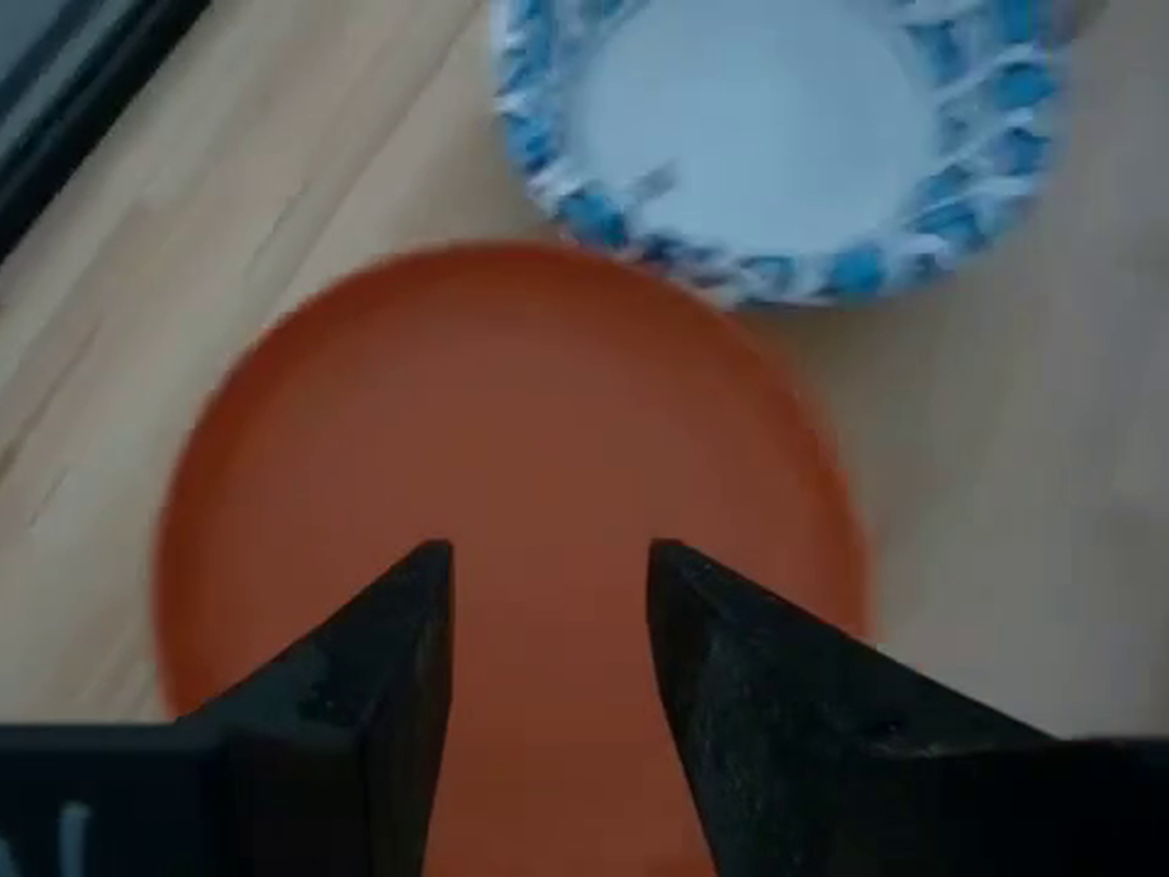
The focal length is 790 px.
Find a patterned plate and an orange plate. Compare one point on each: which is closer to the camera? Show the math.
Patterned plate: at (778, 135), depth ≈ 29.3 cm
Orange plate: at (512, 488), depth ≈ 25.4 cm
Compare the depths: 25.4 < 29.3
Closer to the camera: orange plate
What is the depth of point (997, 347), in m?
0.334
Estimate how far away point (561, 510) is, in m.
0.252
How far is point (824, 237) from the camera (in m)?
0.277
